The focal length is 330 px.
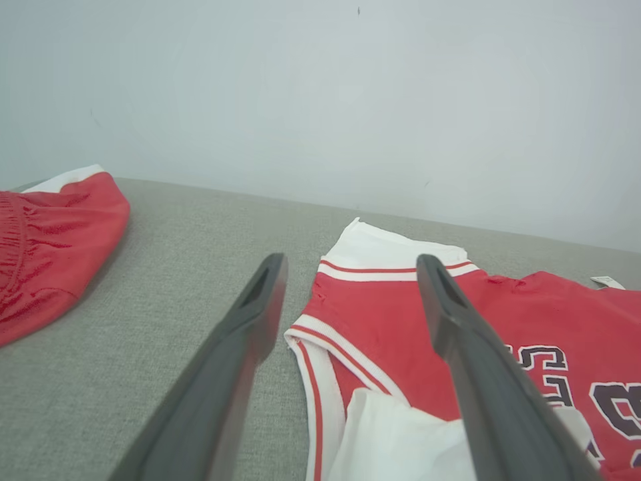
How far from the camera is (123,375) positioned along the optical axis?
7.60 inches

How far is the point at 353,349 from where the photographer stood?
8.56 inches

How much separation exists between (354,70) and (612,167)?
21.30 inches

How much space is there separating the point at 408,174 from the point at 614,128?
0.393 m

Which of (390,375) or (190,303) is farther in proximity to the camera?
(190,303)

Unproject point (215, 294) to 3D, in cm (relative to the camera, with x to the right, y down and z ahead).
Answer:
(-8.0, 4.1, 25.2)

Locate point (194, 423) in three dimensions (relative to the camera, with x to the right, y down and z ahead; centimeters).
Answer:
(-2.2, 3.2, 5.9)

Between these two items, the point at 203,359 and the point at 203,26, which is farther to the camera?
the point at 203,26

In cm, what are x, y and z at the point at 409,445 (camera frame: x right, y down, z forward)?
(4.4, 10.2, 16.0)

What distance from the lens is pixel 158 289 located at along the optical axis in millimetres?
250

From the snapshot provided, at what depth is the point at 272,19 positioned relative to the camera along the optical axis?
1.538 ft

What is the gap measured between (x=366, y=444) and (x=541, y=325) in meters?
0.203

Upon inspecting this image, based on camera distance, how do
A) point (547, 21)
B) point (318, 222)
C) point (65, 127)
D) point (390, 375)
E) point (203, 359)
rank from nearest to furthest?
point (203, 359), point (390, 375), point (318, 222), point (547, 21), point (65, 127)

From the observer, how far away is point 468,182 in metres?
0.602

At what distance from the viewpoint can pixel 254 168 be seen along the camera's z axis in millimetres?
584

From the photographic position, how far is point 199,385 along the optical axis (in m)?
0.065

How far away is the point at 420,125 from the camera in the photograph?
0.548m

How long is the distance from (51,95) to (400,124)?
0.574 meters

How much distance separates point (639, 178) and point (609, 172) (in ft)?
0.248

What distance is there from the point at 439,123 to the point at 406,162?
0.283 feet

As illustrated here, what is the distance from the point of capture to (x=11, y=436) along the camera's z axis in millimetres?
161

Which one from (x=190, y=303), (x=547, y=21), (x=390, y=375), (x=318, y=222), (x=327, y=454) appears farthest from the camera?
(x=547, y=21)
